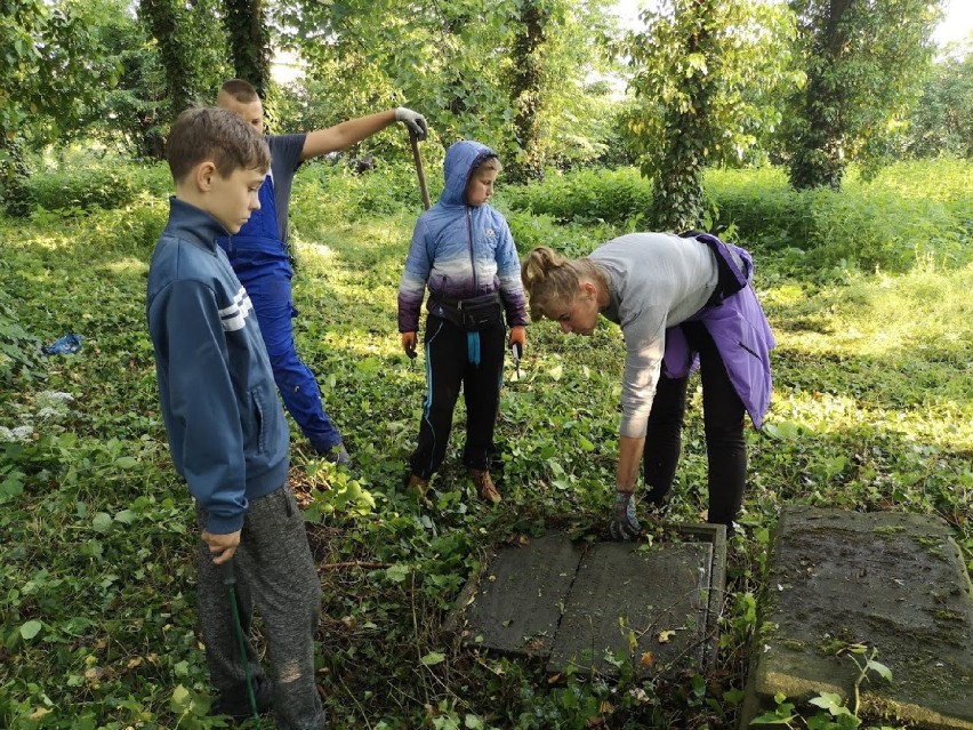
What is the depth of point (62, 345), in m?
5.590
